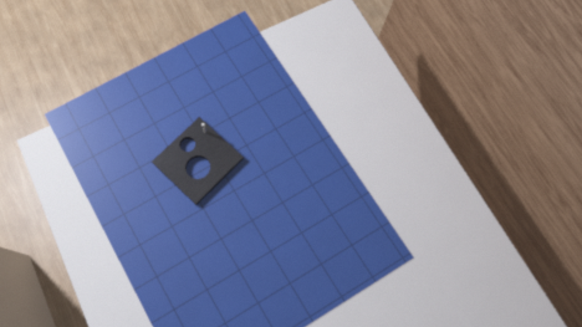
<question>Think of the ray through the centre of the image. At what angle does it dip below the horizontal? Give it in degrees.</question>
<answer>72 degrees</answer>
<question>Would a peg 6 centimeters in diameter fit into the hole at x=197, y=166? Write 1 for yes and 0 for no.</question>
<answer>0</answer>
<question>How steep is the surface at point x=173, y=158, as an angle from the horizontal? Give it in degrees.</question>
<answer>0 degrees</answer>
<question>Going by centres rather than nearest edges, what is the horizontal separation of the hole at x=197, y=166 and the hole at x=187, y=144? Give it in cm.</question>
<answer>4 centimeters</answer>
